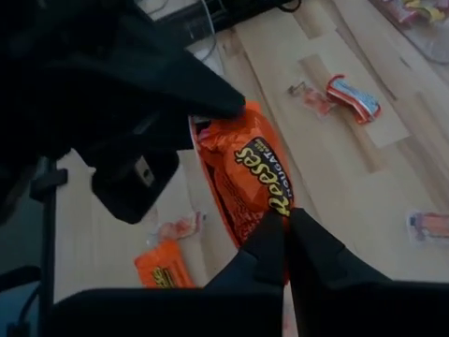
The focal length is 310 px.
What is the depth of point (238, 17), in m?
0.506
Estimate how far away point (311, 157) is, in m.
0.369
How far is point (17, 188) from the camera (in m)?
0.140
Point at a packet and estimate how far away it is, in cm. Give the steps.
Location: (237, 143)
Opposite edges: (209, 185), (284, 155)
Size in pixels = sqrt((284 - 209)^2 + (185 - 155)^2) = 81 px
True size ≈ 3.1 cm
Depth = focal length * true size / size in pixels = 310 * 3.1 / 81 = 11.9 cm
